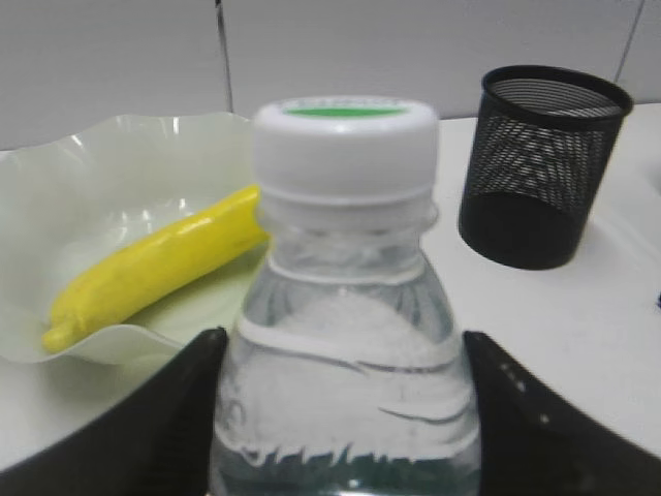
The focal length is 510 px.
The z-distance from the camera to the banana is 262 mm.
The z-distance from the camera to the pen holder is 286 mm.
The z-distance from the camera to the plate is 336 mm.
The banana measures 32 mm across.
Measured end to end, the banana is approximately 113 mm.
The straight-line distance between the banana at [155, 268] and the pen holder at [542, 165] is 217 mm.
